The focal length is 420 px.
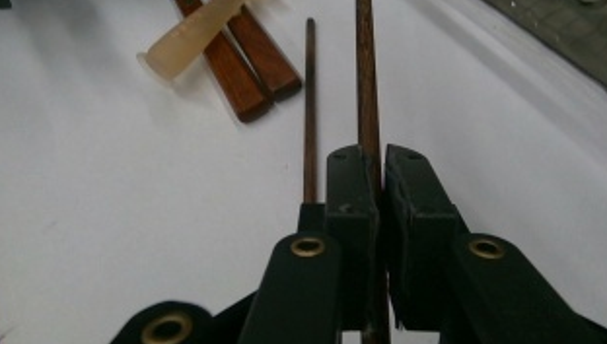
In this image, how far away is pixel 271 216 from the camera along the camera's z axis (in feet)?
0.578

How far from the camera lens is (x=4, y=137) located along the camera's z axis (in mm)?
224

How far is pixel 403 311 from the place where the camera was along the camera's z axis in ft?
0.253

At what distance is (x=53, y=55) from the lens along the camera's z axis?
9.72 inches

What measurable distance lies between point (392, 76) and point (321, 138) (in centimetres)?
4.6

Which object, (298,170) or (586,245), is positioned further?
(298,170)

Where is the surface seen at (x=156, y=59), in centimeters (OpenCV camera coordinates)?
(-6.7, -5.2, 19.5)

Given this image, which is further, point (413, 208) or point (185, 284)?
point (185, 284)

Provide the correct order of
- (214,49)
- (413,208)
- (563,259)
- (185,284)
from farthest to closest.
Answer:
(214,49) > (185,284) > (563,259) > (413,208)

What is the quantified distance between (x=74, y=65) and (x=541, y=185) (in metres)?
0.244

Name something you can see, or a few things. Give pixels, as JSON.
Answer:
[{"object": "thicker-looking chopstick", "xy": [364, 61]}]

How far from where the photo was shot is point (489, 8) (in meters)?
0.205

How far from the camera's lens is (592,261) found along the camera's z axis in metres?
0.145

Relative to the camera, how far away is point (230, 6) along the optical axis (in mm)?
216

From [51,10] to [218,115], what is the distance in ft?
0.495

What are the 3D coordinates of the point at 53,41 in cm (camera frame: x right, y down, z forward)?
(-14.7, -7.7, 25.3)

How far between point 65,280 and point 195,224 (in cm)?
5.7

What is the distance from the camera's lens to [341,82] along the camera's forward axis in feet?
0.659
